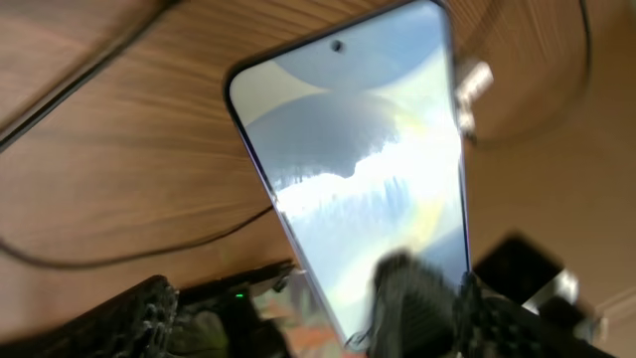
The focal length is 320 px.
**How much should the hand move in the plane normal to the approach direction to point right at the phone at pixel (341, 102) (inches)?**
Move 0.3 inches to the right and 2.0 inches up.

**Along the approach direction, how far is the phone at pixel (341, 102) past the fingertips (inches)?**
The phone at pixel (341, 102) is 1.1 inches ahead.

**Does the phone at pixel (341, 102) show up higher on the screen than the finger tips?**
Yes.

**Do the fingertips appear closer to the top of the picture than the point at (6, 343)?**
Yes.

